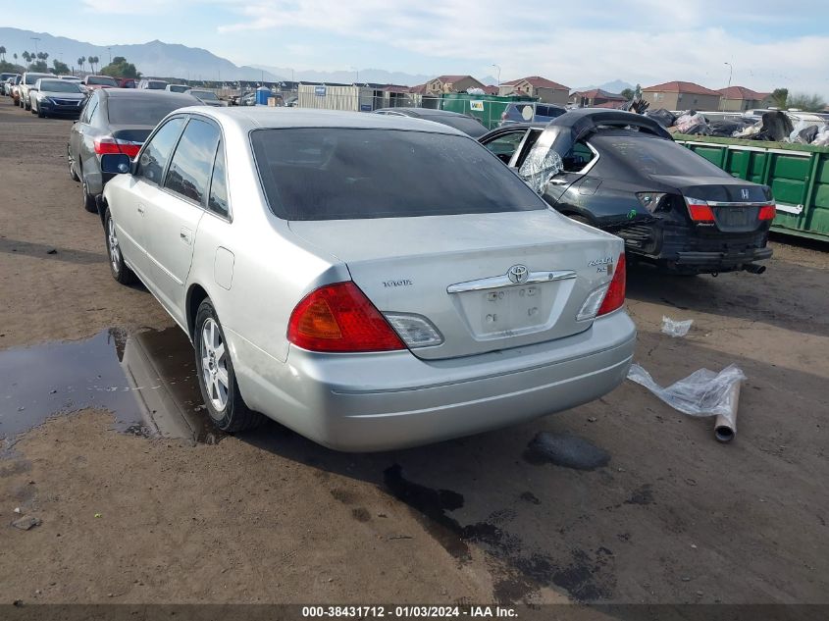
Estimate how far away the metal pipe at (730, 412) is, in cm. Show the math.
Edge pixels: (733, 383), (726, 443)
True size ~ 34.4 cm
Size in pixels = sqrt((733 - 726)**2 + (443 - 383)**2) = 60 px
Focal length ~ 690 px
Distance from the camera = focal length * true size / size in pixels = 690 * 34.4 / 60 = 395.6 cm
